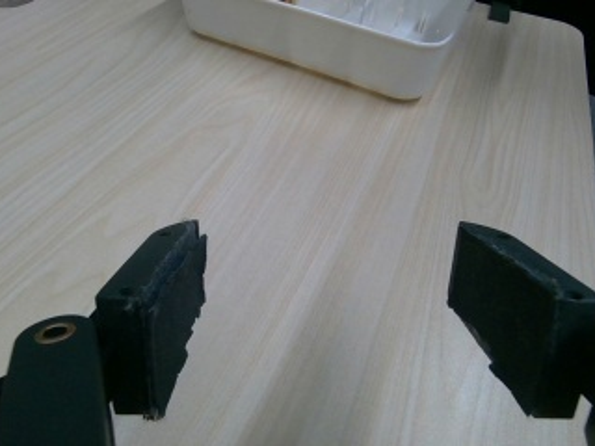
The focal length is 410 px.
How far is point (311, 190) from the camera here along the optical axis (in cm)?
24.2

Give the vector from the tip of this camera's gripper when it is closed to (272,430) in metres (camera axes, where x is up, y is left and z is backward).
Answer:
(-0.074, 0.018, -0.044)

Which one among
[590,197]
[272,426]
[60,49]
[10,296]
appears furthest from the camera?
[60,49]

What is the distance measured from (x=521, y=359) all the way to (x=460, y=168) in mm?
208

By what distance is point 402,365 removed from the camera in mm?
179

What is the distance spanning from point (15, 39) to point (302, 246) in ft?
0.99

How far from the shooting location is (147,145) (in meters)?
0.26

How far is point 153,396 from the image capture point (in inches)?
2.79

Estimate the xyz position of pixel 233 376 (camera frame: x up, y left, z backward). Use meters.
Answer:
(-0.065, 0.027, -0.170)

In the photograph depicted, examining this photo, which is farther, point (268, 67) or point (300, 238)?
point (268, 67)

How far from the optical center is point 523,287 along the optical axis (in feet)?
0.26

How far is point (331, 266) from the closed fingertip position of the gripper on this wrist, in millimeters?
97

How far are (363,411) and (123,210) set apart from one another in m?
0.16

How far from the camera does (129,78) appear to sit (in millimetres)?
300

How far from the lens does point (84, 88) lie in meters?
0.29

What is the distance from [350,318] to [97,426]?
152 millimetres

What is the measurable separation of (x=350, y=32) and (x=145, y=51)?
168 millimetres

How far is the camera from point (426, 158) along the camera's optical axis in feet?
0.88

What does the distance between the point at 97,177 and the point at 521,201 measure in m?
0.26

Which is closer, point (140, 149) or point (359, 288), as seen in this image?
point (359, 288)

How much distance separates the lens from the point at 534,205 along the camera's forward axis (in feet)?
0.82

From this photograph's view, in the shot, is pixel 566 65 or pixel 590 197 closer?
pixel 590 197

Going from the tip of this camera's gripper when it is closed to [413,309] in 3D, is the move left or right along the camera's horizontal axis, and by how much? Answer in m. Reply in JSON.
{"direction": "right", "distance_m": 0.048}

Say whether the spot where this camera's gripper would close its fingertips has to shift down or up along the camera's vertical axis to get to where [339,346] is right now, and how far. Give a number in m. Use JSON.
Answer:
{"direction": "down", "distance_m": 0.048}

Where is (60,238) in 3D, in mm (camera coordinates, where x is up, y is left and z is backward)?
(-8, 123, -206)

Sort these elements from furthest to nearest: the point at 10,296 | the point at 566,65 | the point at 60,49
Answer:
the point at 566,65 > the point at 60,49 > the point at 10,296

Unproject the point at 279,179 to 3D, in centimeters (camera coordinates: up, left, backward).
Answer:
(2.7, 1.1, -24.6)
